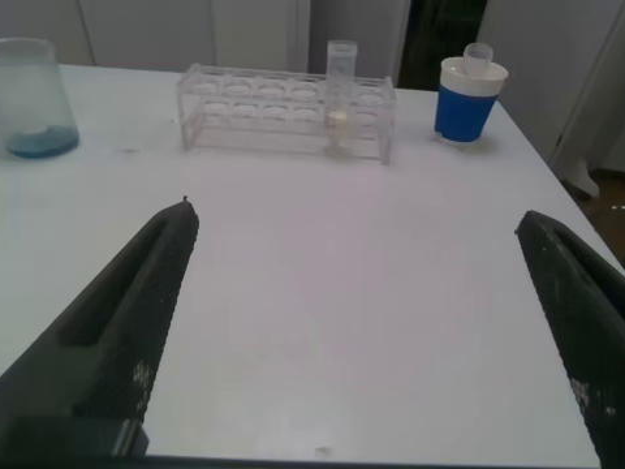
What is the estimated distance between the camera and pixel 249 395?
0.264m

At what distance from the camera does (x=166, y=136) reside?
20.26 inches

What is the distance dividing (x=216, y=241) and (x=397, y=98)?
0.411m

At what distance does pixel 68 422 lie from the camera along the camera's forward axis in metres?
0.063

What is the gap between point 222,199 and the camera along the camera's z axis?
417 millimetres

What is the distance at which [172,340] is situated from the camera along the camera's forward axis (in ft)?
0.958

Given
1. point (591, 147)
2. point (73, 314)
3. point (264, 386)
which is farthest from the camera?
point (591, 147)

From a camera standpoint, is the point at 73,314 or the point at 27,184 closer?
the point at 73,314

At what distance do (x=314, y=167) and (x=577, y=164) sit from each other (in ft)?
5.421

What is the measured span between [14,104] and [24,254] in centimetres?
17.0

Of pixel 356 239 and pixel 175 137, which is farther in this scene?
pixel 175 137

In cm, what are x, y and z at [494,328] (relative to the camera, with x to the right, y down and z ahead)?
(13.6, 7.0, 31.0)

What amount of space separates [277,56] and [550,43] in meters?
0.938

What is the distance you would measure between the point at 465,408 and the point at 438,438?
0.094 feet

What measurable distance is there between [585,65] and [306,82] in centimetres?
131.5

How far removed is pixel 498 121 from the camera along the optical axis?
0.594 m

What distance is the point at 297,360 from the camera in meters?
0.284

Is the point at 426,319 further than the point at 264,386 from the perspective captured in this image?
Yes

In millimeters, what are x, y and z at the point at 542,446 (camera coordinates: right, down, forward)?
(138, 127, 246)

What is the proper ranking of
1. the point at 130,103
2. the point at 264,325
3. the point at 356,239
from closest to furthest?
the point at 264,325 < the point at 356,239 < the point at 130,103

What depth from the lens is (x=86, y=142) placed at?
49.4cm

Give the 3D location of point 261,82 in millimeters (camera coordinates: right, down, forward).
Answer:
(-61, -181, 506)

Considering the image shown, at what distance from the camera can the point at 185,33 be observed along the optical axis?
1.331 meters
